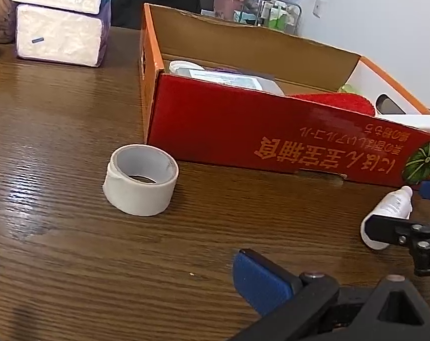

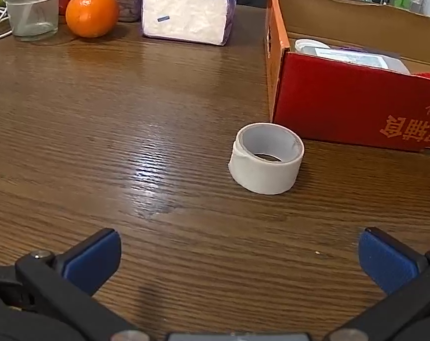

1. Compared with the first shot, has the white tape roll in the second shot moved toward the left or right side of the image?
Right
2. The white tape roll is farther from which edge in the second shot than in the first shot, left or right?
Left
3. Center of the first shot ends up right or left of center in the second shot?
Right
